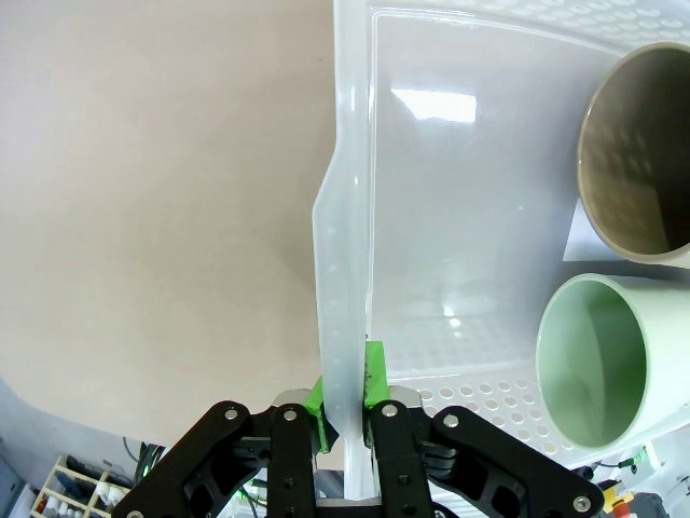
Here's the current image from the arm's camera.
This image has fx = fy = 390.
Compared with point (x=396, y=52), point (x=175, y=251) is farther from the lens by 0.06 m.
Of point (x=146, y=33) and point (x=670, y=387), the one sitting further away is point (x=146, y=33).
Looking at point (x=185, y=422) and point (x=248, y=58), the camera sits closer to point (x=248, y=58).
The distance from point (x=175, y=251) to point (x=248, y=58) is 0.12 m.
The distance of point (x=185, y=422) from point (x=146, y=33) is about 0.30 m.
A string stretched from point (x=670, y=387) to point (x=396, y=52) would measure 0.19 m.
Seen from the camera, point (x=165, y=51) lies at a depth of 0.16 m.
